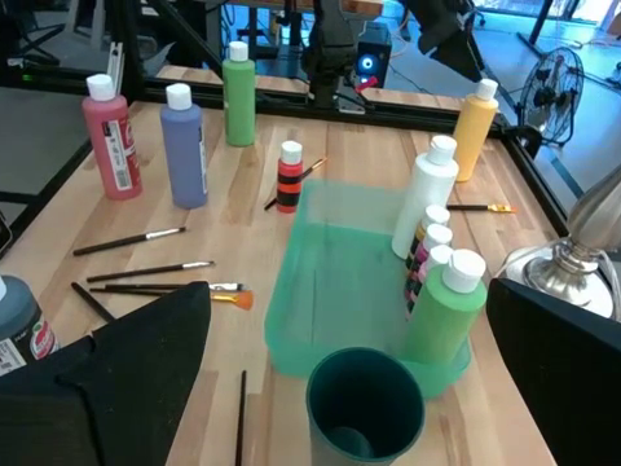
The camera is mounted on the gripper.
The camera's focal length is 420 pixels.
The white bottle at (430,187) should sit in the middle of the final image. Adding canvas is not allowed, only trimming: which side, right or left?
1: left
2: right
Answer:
1
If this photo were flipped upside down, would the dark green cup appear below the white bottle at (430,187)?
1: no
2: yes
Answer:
1
